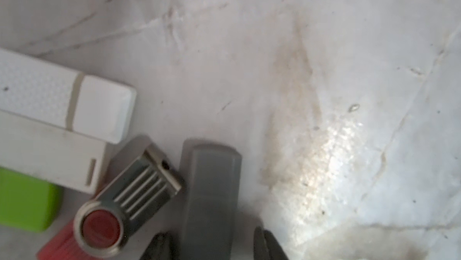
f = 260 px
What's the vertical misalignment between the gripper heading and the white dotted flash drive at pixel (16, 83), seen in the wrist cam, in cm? 5.6 up
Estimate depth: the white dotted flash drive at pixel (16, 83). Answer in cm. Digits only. 7.7
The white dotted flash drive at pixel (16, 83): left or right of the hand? left
